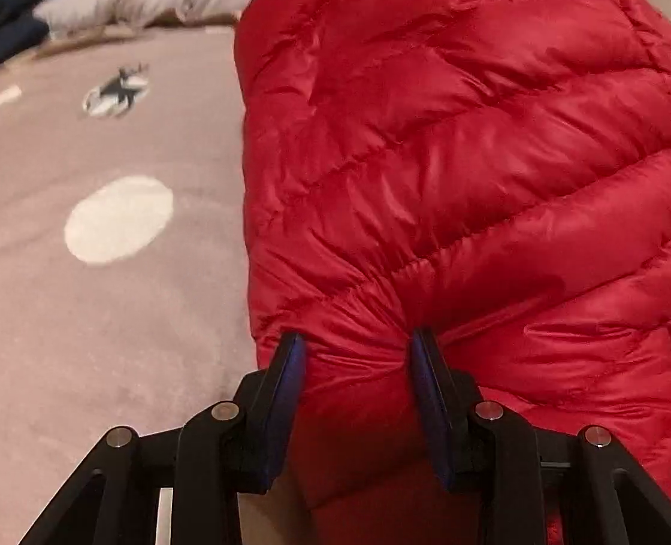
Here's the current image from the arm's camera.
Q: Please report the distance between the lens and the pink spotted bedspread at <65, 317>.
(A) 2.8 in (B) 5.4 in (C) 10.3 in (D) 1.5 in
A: (B)
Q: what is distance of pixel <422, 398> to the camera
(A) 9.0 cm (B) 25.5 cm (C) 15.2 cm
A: (A)
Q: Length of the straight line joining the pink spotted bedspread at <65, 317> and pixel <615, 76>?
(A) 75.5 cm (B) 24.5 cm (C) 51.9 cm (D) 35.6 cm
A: (B)
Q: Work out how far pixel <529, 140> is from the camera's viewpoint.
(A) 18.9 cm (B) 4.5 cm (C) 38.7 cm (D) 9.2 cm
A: (D)
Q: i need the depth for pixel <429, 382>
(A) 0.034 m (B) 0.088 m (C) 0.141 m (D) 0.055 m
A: (B)
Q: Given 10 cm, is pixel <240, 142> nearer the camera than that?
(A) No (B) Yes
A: (A)
